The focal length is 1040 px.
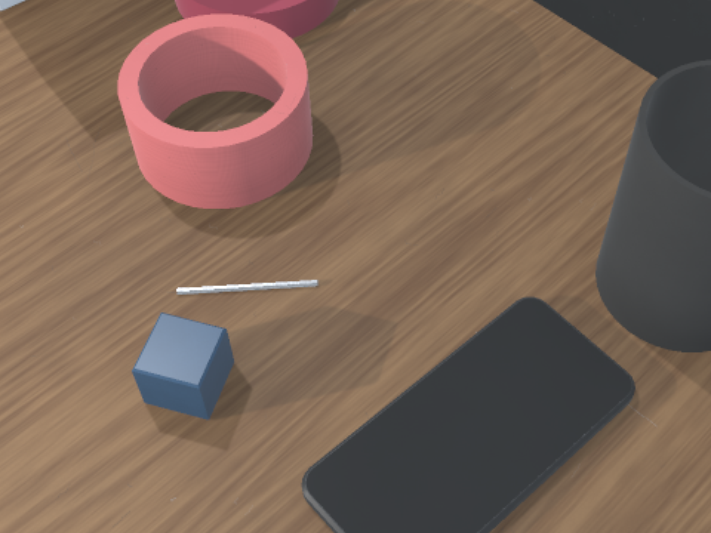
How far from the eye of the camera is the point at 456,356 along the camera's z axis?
1.585 ft

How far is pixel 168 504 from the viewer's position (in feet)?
1.49

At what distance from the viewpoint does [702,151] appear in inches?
19.31

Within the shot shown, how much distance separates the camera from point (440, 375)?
1.567ft

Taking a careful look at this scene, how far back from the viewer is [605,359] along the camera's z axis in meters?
0.48

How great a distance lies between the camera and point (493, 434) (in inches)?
18.10

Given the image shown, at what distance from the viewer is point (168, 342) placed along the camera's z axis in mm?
464

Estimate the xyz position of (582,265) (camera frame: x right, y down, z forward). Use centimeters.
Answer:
(11.5, 0.0, 52.1)

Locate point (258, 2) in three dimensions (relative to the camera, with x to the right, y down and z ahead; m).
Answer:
(-0.056, -0.153, 0.605)

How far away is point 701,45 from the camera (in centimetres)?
73.7

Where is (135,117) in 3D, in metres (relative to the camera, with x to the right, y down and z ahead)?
(-0.109, -0.074, 0.521)

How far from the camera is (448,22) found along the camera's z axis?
2.055 ft
